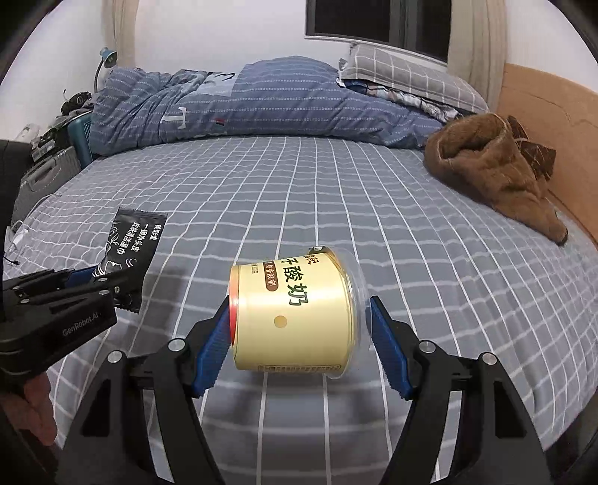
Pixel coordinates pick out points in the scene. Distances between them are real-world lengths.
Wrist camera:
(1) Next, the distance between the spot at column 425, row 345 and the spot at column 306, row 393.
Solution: 13 centimeters
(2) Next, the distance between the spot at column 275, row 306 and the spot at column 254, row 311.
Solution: 1 centimeter
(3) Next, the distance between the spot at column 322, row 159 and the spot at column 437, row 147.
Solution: 32 centimeters
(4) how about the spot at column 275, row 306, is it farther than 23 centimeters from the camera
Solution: no
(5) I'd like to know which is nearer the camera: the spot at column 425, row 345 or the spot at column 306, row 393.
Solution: the spot at column 425, row 345
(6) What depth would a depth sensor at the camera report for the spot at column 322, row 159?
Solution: 59 centimeters
